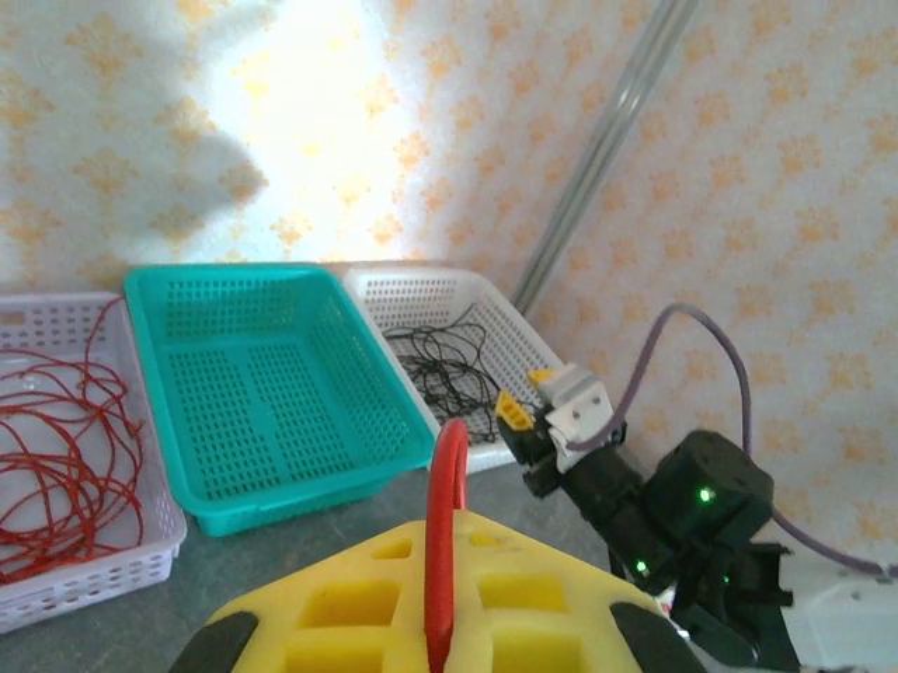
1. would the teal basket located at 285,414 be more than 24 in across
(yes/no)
No.
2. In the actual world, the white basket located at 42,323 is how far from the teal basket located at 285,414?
11.0 in.
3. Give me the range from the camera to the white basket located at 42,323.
23.5 in.
